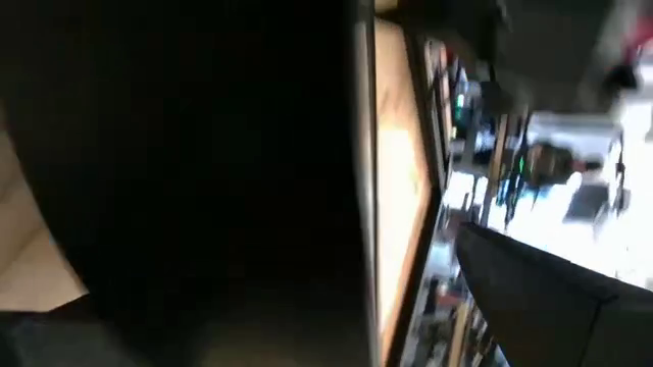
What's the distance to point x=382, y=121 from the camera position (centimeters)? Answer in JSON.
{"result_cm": 35.6}

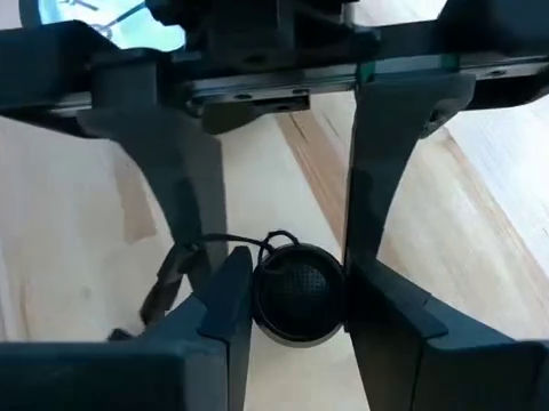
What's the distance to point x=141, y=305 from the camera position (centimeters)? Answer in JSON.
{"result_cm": 18.5}

